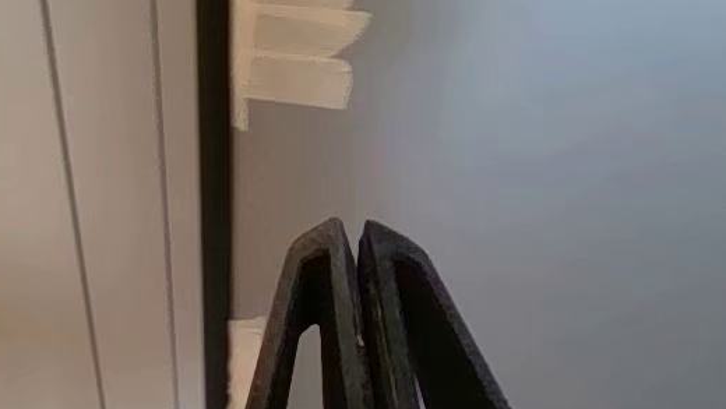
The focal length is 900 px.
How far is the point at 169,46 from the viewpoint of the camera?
0.412 metres

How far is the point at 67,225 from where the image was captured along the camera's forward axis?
1.561ft

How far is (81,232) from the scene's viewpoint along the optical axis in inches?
18.79

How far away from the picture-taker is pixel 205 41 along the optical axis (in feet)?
1.374

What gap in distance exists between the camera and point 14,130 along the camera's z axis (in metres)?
0.439

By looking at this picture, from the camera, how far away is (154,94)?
426 mm
